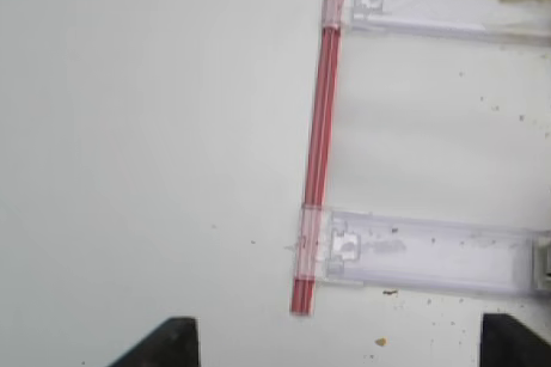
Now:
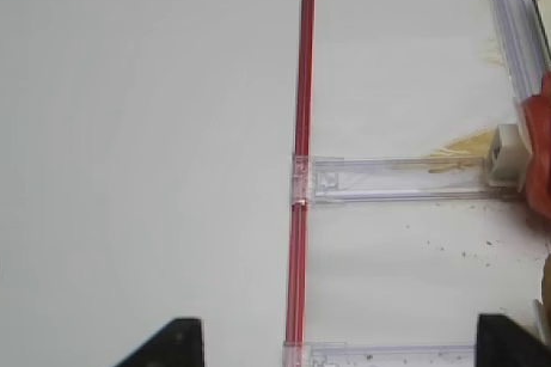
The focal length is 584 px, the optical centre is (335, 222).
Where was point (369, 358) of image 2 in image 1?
[395, 231]
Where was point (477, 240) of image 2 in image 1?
[541, 102]
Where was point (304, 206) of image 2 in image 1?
[337, 31]
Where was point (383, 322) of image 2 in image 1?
[414, 191]
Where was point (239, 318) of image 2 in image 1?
[252, 167]
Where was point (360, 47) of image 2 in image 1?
out of view
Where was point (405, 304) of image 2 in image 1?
[443, 172]
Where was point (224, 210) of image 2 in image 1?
[238, 26]
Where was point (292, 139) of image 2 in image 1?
out of view
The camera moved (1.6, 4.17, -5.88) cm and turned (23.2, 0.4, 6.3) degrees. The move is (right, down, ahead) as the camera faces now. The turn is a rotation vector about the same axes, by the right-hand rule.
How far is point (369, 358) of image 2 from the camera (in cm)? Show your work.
Same point in image 1: (395, 231)
Lens distortion: small
Corrected for the turn = (395, 231) rotated by (-23.2, -0.4, -6.3) degrees = (411, 475)
Shift in y = 475 − 358 = 117 px
Pixels from centre = 475 − 222 = 253 px
Depth = (focal length × move down − pixels from centre × move ahead) / shift = (584 × 4.17 − 253 × (-5.88)) / 117 = (2435.28 − (-1487.64)) / 117 = 3922.92 / 117 = 33.5 cm
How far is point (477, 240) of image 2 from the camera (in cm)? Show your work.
Same point in image 1: (541, 102)
Lens distortion: small
Corrected for the turn = (541, 102) rotated by (-23.2, -0.4, -6.3) degrees = (534, 320)
Shift in y = 320 − 240 = 80 px
Pixels from centre = 320 − 222 = 98 px
Depth = (focal length × move down − pixels from centre × move ahead) / shift = (584 × 4.17 − 98 × (-5.88)) / 80 = (2435.28 − (-576.24)) / 80 = 3011.52 / 80 = 37.6 cm
